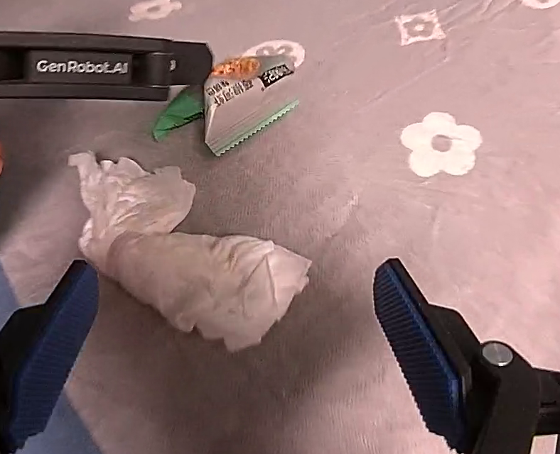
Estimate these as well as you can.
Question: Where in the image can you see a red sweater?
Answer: I can't see the red sweater here.

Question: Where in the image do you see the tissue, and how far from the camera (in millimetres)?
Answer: <193, 250>, 185 millimeters

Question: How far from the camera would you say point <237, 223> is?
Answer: Somewhere near 215 millimeters.

